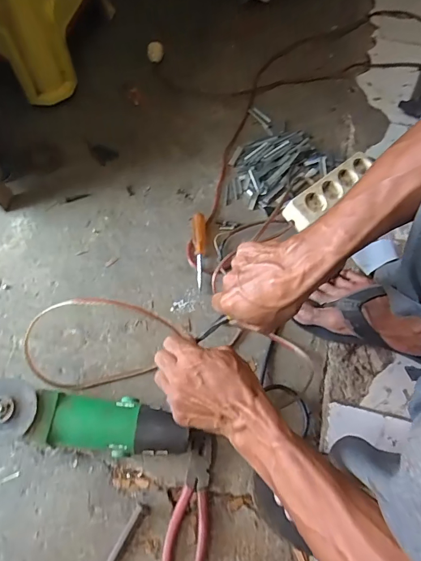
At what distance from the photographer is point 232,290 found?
1.415 ft

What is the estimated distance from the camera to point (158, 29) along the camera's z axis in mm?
1022

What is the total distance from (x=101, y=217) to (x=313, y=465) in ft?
1.682

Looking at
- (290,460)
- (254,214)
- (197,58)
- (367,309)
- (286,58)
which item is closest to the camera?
(290,460)

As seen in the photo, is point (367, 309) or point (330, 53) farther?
point (330, 53)

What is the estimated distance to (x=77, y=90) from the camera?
80.0 cm

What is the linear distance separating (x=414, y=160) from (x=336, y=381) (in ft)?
1.176

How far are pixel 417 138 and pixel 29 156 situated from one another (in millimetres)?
630

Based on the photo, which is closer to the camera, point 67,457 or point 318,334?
point 67,457

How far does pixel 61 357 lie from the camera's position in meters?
0.585

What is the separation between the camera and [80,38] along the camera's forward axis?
2.794 feet

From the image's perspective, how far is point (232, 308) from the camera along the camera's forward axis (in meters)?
0.429

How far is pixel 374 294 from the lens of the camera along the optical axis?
1.970 ft

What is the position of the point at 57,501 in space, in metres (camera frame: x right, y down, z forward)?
(-0.193, 0.277, 0.513)

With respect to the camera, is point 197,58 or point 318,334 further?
point 197,58

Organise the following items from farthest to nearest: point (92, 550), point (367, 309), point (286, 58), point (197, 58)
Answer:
point (197, 58) > point (286, 58) > point (367, 309) > point (92, 550)

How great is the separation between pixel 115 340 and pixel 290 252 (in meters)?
0.322

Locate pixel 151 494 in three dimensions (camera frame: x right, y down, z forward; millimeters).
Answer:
(-77, 274, 526)

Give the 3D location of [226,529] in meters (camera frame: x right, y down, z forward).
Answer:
(0.019, 0.308, 0.515)

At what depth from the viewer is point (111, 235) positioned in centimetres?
67.7

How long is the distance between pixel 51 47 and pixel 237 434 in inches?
28.57

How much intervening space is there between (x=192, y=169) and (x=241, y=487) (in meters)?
0.531

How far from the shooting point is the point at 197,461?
20.95 inches
